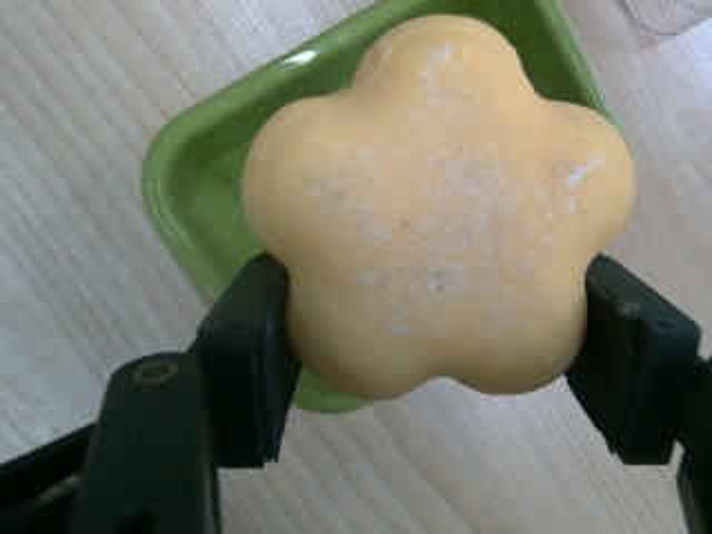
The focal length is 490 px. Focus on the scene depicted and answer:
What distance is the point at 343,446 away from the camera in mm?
174

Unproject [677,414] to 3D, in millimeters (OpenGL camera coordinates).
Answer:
(47, -22, -66)

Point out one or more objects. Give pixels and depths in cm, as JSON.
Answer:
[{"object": "flower-shaped soap", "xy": [439, 205], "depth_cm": 6.9}]

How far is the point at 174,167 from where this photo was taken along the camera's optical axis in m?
0.123

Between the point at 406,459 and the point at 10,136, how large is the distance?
0.541 ft

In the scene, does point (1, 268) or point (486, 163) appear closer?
point (486, 163)

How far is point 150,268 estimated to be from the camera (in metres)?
0.160

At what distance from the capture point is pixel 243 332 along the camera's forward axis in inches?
2.65

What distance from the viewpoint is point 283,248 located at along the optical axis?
0.073 meters

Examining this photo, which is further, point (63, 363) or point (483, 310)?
point (63, 363)

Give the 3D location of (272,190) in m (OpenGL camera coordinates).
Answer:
(-0.011, 0.011, -0.069)

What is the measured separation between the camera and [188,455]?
54 millimetres

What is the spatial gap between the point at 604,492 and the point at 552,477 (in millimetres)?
25

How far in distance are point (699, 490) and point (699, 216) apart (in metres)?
0.165

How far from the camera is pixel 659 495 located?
0.623 feet

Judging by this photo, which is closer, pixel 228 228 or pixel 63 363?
pixel 228 228

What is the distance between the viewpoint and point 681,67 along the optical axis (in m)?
0.181

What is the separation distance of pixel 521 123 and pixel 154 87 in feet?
0.419
